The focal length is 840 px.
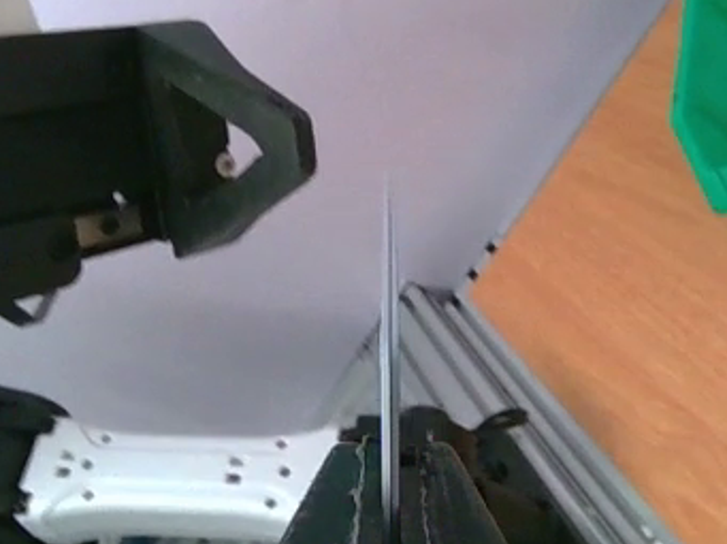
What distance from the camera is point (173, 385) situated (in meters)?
0.796

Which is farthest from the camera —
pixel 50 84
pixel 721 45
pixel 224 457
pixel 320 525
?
pixel 721 45

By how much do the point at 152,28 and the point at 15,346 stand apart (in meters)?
0.581

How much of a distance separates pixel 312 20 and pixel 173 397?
1.222 ft

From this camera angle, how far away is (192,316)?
0.768 metres

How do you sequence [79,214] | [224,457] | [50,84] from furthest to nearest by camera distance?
[224,457] > [79,214] > [50,84]

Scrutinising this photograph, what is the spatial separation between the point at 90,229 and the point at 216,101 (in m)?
0.059

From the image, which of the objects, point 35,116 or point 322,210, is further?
point 322,210

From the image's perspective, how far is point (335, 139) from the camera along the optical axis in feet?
2.381

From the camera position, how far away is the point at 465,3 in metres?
0.701

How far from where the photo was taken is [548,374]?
0.614 metres

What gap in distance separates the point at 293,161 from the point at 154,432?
2.217ft

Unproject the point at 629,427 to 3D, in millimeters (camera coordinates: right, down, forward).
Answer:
(168, 97, 535)

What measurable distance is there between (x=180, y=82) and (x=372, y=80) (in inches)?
20.10

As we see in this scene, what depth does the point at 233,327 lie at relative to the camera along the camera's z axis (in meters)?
0.785

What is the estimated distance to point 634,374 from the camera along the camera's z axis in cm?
54.8

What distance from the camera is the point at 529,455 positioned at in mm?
591

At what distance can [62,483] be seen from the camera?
0.495m

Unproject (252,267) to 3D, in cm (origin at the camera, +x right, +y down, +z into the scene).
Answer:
(-9.9, -0.5, 76.1)

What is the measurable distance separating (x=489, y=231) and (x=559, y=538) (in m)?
0.350

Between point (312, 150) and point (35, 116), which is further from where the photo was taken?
point (35, 116)

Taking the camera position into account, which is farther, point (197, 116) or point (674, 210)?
point (674, 210)

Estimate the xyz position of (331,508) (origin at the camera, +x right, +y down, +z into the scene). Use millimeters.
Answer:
(-3, 21, 78)
